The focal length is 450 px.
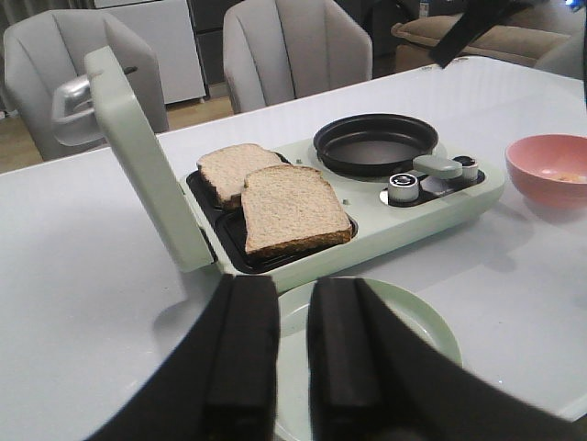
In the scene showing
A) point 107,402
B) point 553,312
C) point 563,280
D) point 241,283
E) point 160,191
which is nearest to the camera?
point 241,283

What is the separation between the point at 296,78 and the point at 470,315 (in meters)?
1.18

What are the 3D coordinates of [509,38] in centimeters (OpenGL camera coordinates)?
(72.5, 54.5, -153.0)

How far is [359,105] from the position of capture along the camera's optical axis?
36.94 inches

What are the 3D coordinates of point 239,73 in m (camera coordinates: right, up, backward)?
(-0.161, 0.372, -1.333)

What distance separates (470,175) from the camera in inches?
20.41

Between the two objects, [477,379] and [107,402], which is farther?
[107,402]

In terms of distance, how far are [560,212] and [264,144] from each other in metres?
0.47

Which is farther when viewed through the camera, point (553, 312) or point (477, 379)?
point (553, 312)

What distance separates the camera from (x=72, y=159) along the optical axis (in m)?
0.84

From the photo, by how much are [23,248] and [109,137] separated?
388 millimetres

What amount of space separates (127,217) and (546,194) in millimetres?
545

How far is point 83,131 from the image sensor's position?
34.8 centimetres

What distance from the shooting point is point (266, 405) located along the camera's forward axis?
0.07 m

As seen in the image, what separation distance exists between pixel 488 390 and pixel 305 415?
0.32m

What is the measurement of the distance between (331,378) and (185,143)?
31.73 inches

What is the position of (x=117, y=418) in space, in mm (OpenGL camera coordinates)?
(-25, -31, -64)

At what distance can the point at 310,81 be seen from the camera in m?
1.49

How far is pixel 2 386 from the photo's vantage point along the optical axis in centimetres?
41.5

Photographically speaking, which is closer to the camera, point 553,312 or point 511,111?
point 553,312

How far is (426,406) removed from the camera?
6.4 cm

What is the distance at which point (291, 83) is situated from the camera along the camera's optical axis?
4.879 feet

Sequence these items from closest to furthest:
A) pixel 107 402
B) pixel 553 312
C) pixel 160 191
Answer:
1. pixel 160 191
2. pixel 107 402
3. pixel 553 312
